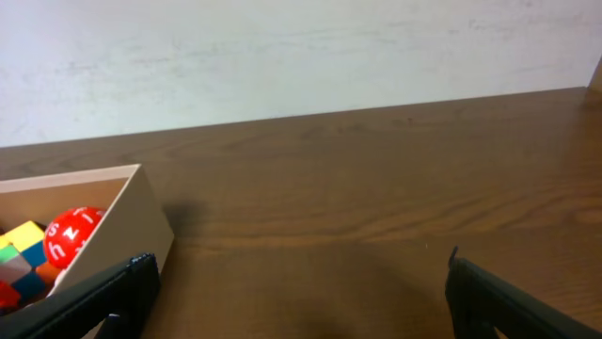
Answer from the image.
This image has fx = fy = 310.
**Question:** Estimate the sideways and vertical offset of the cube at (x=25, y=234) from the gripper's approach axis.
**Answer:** 28.0 centimeters left, 11.9 centimeters down

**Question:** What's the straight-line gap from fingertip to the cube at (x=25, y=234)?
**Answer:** 35.4 centimeters

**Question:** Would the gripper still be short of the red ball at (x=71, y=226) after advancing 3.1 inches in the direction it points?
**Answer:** yes

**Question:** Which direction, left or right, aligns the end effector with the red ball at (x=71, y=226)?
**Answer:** left

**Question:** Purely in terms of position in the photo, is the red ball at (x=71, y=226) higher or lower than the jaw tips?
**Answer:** higher

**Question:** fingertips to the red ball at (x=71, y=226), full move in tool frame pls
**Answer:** 21.1 centimeters left, 9.5 centimeters down, 16.0 centimeters forward

